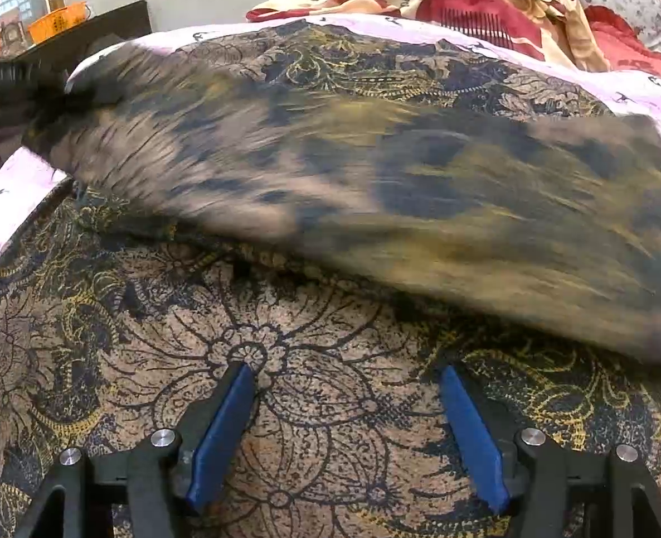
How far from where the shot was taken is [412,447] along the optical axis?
0.089 metres

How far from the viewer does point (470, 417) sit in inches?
3.02

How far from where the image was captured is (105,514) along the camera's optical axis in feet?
0.171

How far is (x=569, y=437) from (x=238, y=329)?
0.118m

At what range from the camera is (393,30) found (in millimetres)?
321

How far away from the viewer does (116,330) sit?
11.8cm

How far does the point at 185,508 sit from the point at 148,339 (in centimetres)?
7.8

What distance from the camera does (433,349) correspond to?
0.357ft

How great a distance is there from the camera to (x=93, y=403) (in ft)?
0.320

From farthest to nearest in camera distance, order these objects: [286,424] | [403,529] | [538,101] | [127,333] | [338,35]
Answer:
[338,35] → [538,101] → [127,333] → [286,424] → [403,529]

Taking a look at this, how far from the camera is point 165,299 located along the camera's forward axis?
0.127 metres

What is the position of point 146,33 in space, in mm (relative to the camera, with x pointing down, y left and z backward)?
(-1212, 951, -1273)

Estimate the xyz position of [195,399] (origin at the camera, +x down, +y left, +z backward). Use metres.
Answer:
(0.042, 0.044, -0.101)

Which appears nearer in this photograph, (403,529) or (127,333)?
(403,529)

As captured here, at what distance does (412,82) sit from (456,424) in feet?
0.668

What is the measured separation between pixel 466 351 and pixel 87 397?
0.138 m

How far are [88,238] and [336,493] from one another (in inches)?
6.79

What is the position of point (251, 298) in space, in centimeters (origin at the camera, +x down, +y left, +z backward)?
(1.1, 2.9, -12.6)

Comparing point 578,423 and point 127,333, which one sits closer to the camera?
point 578,423

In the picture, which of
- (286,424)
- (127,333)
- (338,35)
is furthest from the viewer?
(338,35)

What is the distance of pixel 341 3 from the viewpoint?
41.8 cm

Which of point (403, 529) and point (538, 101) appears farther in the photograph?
point (538, 101)

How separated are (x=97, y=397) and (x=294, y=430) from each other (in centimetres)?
7.6
